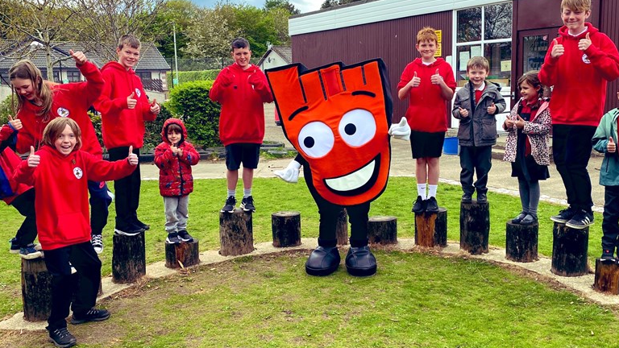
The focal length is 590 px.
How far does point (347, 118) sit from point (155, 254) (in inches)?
99.5

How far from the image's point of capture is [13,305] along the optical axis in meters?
4.76

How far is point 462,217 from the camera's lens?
5.62 m

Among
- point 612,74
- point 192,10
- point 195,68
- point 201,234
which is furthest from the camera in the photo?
point 192,10

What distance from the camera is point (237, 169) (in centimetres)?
619

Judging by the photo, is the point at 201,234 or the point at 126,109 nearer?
the point at 126,109

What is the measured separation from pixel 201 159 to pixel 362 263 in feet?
29.0

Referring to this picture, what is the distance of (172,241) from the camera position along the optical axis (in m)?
5.47

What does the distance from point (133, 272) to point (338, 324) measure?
2003mm

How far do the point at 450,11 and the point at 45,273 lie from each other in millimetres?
13259

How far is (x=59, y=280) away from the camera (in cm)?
404

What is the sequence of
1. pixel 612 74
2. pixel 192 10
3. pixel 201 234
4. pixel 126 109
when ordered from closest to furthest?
pixel 612 74, pixel 126 109, pixel 201 234, pixel 192 10

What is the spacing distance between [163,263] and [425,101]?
9.58 ft

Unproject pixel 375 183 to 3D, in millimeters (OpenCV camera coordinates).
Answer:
(572, 80, 5080)

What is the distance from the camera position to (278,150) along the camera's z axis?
13.9 m

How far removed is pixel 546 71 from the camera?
479cm

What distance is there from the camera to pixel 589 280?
477 centimetres

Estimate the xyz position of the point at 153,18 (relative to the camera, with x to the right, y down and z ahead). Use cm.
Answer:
(-458, -457, 1758)

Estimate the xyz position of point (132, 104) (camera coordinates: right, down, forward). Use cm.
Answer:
(-154, -61, 524)

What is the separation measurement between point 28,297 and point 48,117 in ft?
4.61

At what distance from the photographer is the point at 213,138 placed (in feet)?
45.7

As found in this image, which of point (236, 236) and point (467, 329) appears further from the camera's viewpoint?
point (236, 236)

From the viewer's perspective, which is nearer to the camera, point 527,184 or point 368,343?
point 368,343
